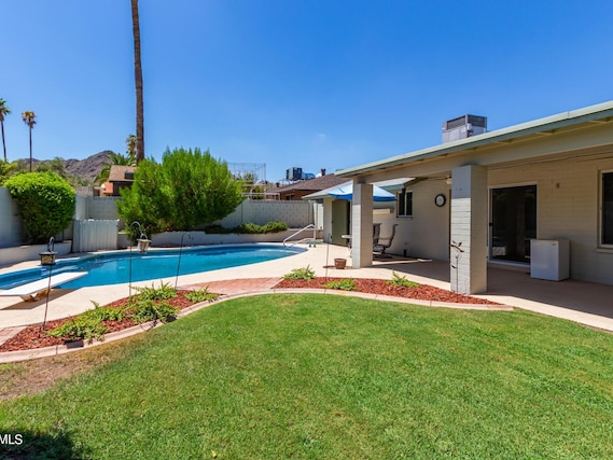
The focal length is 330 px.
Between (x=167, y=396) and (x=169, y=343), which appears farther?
(x=169, y=343)

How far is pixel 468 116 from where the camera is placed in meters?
12.4

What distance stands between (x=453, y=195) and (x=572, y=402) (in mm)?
5448

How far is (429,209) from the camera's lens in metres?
13.6

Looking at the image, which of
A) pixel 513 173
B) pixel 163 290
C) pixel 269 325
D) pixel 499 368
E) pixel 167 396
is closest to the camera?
pixel 167 396

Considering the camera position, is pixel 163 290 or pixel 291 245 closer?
pixel 163 290

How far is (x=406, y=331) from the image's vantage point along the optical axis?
5034 mm

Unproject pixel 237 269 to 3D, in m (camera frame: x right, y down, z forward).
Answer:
(-2.42, 1.39, 11.39)

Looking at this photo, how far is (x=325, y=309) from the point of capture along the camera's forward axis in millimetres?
6057

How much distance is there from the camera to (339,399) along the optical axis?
3.20 meters

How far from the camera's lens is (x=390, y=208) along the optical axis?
15.9 metres

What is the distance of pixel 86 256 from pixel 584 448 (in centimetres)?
1599

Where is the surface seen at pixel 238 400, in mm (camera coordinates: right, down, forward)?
(-656, 1636, 3141)

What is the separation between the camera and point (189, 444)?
8.26 feet

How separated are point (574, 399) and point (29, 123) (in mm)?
76320

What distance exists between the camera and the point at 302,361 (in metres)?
3.99

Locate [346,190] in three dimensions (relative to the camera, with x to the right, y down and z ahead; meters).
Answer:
(1.77, -1.79, 14.90)

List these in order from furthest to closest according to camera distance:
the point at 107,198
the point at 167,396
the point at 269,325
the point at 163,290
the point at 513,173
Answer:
the point at 107,198, the point at 513,173, the point at 163,290, the point at 269,325, the point at 167,396

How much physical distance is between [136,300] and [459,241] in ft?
23.3

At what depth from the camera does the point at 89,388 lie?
3.28 metres

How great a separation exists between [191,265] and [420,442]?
42.0ft

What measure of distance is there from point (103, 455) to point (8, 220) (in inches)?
563
